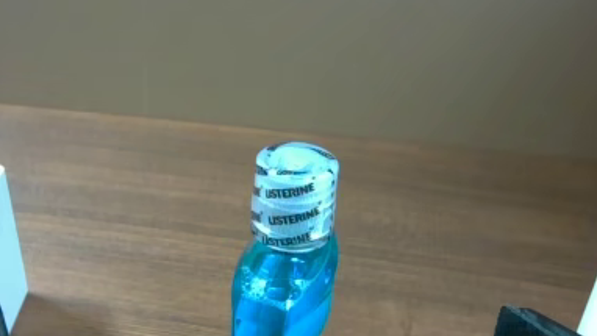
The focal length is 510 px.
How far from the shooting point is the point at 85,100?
2.059 ft

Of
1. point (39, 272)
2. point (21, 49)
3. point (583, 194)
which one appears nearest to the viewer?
point (39, 272)

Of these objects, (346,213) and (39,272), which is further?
(346,213)

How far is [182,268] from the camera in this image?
0.39m

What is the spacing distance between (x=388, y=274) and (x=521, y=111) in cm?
31.2

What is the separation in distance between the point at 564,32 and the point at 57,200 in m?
0.55

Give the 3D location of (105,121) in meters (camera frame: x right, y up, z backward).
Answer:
(-0.240, 0.058, -0.613)

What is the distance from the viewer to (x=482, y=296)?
1.298ft

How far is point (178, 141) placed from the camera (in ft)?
1.91

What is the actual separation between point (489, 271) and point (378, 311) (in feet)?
0.37

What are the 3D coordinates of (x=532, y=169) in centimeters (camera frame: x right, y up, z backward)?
(26.3, -0.1, -59.1)

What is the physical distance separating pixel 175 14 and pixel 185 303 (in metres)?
0.35

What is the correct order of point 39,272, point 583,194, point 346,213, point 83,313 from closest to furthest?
1. point 83,313
2. point 39,272
3. point 346,213
4. point 583,194

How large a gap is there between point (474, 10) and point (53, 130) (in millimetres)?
496

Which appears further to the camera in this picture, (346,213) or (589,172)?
(589,172)

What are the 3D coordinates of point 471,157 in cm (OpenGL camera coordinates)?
(20.0, 1.4, -60.7)

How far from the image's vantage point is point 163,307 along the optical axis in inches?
13.93

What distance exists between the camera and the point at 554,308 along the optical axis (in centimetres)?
39.1

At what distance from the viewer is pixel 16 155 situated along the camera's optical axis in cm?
52.0

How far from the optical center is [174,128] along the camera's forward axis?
2.002 feet

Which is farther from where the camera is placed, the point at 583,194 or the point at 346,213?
the point at 583,194

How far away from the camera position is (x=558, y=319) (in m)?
0.38
